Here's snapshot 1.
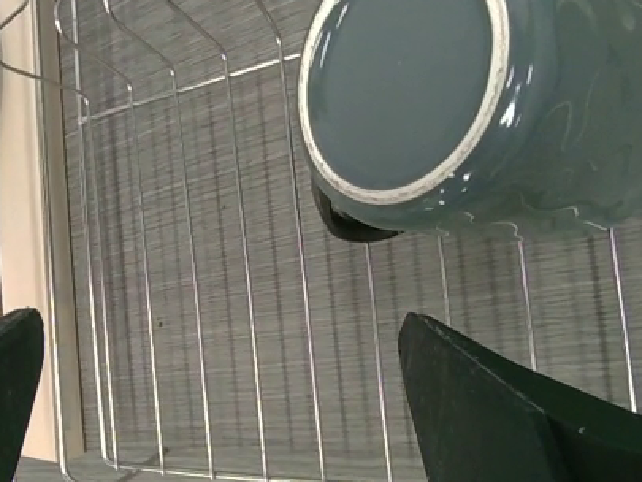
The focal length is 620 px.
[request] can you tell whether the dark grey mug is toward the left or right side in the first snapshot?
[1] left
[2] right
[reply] 2
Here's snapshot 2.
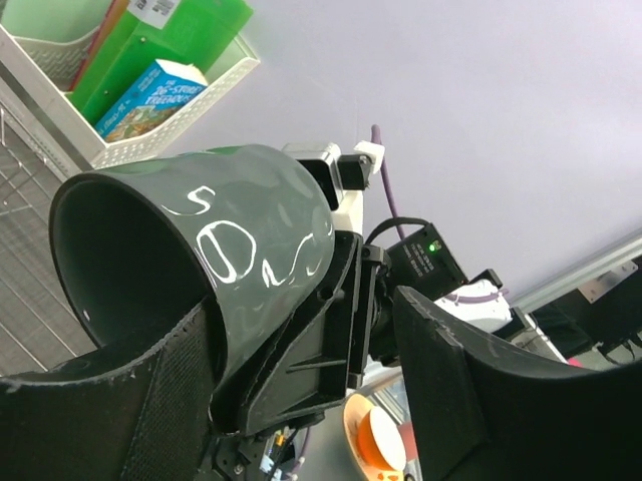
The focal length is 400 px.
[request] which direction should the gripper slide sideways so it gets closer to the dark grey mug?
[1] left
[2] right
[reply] 1
